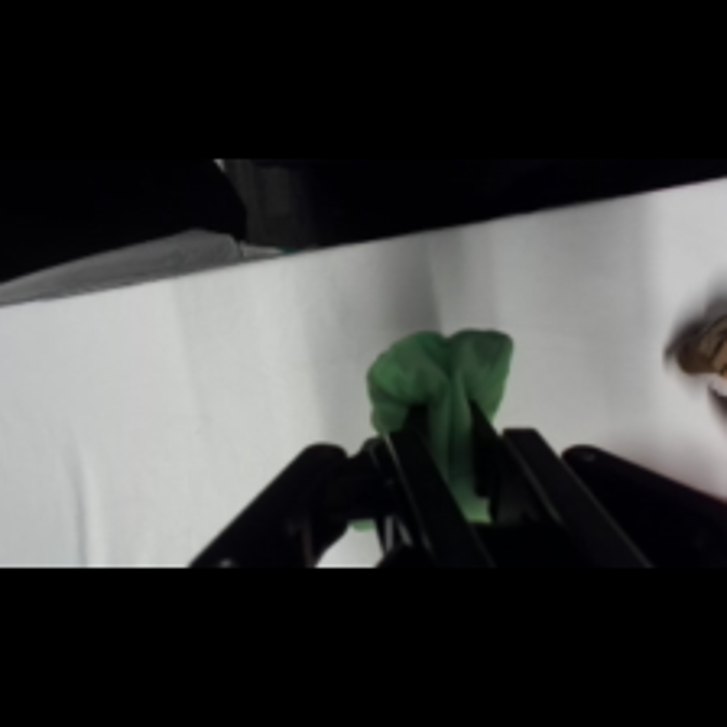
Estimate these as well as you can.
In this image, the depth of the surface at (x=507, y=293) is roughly 30.4 cm.
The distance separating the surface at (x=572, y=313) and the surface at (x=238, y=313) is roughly 26.6 cm.
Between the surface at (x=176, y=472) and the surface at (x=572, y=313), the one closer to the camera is the surface at (x=572, y=313).
